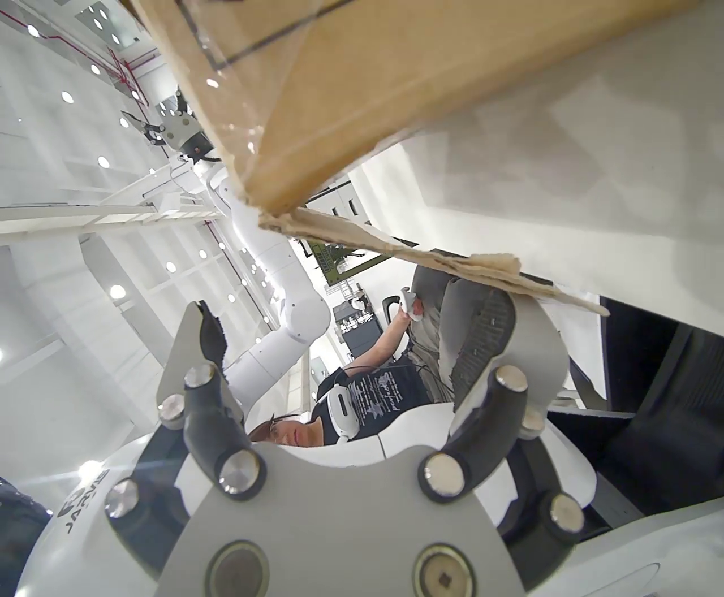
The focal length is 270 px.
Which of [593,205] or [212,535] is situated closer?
[212,535]

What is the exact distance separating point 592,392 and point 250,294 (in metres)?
8.139

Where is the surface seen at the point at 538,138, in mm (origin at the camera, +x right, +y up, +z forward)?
(115, 90, 155)

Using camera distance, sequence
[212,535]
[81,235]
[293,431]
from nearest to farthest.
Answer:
[212,535] → [293,431] → [81,235]

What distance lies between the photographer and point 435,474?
55 millimetres

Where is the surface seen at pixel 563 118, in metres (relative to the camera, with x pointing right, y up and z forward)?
(0.115, 0.090, 0.134)

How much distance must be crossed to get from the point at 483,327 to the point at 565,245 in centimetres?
14.0

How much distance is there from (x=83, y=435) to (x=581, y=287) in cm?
535.1

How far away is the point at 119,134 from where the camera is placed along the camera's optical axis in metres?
5.206

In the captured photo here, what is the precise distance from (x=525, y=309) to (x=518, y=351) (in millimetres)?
14

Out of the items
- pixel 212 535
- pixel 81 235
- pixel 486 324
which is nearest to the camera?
pixel 212 535

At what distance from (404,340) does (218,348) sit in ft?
3.099

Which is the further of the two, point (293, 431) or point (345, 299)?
point (345, 299)

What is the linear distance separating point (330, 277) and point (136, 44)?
26.600ft

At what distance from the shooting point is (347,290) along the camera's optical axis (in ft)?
22.006

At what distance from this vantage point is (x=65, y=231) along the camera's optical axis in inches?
160.57

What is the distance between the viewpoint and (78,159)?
4221mm

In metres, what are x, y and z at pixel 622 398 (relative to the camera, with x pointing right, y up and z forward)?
(0.522, -0.214, 0.466)

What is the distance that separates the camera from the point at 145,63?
18.328 feet

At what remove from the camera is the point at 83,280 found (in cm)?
411.9

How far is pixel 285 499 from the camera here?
0.054 meters

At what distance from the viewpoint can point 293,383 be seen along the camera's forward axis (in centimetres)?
735.8
